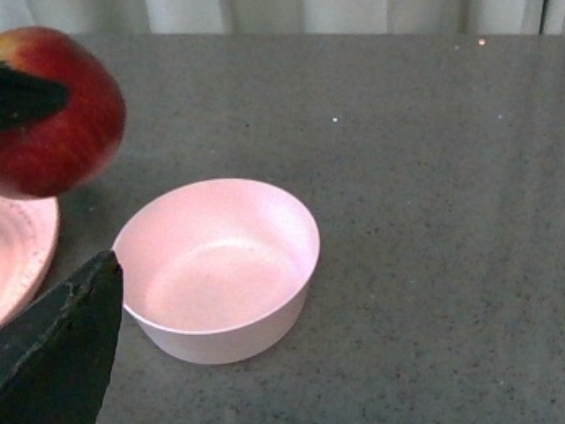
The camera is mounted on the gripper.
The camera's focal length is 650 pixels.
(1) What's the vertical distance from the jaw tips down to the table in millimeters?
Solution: 236
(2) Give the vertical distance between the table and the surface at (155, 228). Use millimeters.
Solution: 31
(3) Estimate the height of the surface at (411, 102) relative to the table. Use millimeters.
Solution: 0
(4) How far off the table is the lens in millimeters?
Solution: 309
